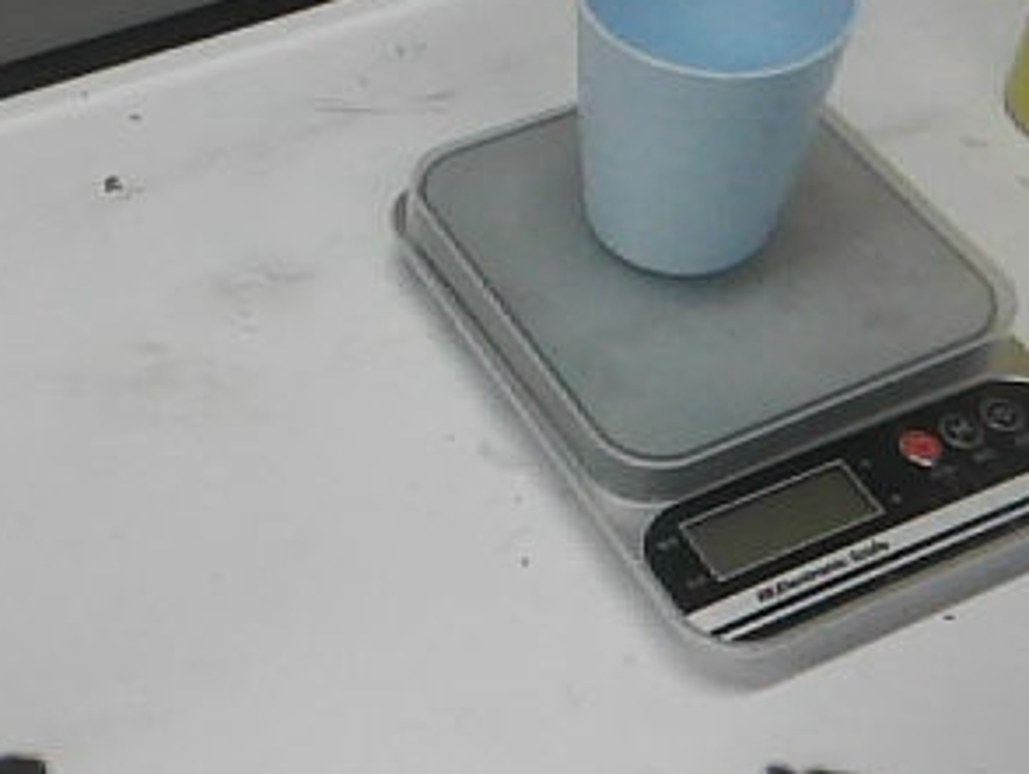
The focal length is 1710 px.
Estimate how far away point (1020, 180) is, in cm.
59.1
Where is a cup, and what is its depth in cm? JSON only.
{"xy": [719, 8], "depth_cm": 49.3}
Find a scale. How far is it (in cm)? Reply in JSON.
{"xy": [813, 436], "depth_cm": 48.2}
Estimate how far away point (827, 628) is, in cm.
45.1
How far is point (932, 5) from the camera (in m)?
0.655
